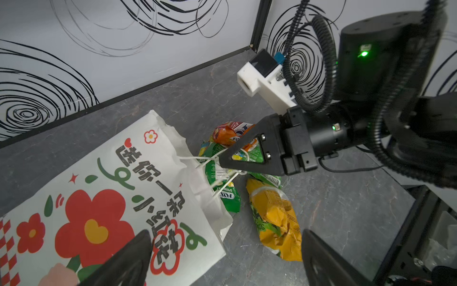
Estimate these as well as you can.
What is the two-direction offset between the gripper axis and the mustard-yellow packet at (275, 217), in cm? 7.8 centimeters right, then 12.7 centimeters down
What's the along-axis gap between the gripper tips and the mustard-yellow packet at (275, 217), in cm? 11.8 centimeters
